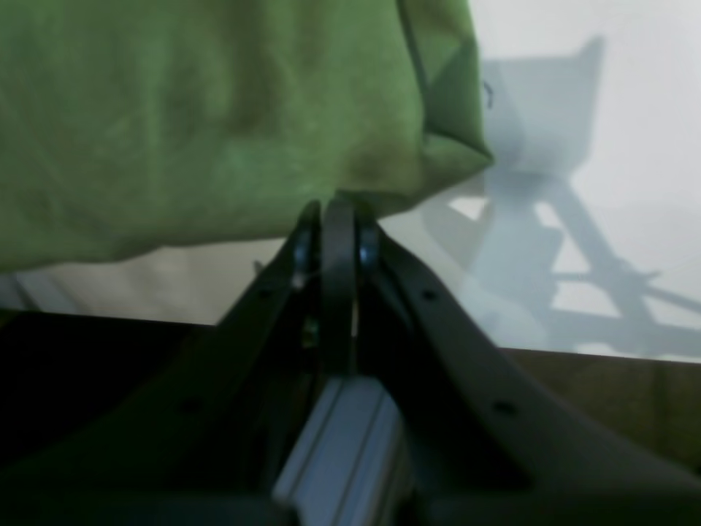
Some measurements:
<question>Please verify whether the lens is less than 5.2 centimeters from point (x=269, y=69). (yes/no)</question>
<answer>No.</answer>
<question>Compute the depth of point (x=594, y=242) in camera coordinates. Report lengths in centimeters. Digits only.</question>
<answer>13.0</answer>
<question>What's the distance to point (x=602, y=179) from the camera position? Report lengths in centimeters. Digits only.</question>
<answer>11.9</answer>
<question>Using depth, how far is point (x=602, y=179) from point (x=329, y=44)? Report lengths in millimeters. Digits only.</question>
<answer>90</answer>
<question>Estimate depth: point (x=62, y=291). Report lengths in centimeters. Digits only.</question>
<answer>25.5</answer>
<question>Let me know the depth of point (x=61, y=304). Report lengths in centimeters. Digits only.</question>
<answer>26.5</answer>
